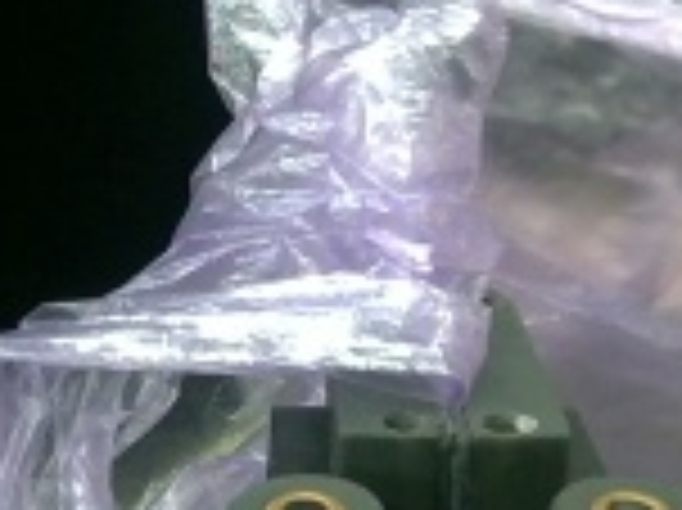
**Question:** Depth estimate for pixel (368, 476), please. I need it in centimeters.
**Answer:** 8.2

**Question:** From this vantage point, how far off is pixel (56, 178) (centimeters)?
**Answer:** 119.9

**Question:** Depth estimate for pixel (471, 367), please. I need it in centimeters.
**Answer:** 9.1

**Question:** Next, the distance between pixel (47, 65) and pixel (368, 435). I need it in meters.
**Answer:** 1.166

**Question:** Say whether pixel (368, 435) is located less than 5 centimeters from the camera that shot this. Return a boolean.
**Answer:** False

